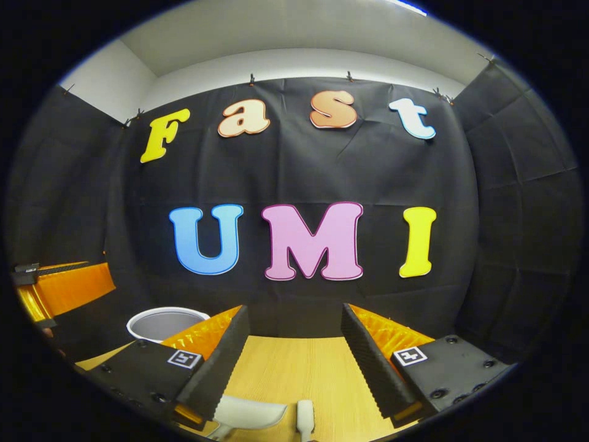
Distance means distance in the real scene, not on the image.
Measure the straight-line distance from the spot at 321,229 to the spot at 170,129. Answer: 76.1 centimeters.
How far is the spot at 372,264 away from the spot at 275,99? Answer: 72.7 centimeters.
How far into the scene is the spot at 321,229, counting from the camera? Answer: 58.2 centimeters.
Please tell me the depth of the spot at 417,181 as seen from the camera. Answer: 56.0 centimeters.
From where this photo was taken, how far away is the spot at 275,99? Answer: 58.5 centimeters.
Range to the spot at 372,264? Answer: 57.7 centimeters.
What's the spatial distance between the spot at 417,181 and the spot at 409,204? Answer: 10.0 centimeters.
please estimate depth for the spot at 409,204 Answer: 56.5 centimeters.
